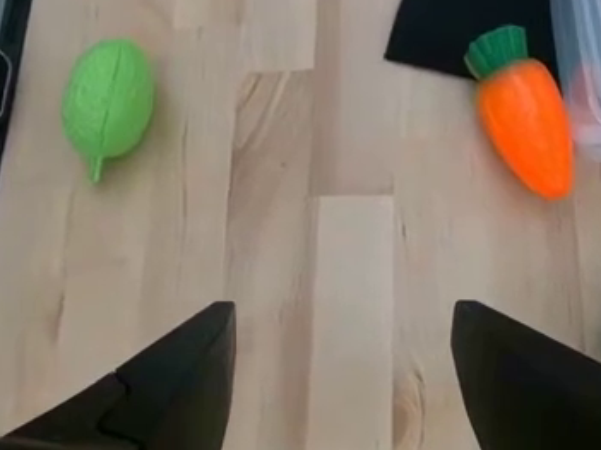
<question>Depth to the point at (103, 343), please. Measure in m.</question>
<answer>roughly 0.30 meters</answer>
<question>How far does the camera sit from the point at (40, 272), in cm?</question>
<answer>roughly 32 centimeters</answer>
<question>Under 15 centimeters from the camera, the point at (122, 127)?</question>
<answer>no</answer>
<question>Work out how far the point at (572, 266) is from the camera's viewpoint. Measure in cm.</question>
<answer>roughly 28 centimeters</answer>
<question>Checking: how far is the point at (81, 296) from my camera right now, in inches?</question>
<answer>roughly 12 inches</answer>
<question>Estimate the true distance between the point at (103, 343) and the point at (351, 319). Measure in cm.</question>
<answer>roughly 13 centimeters</answer>
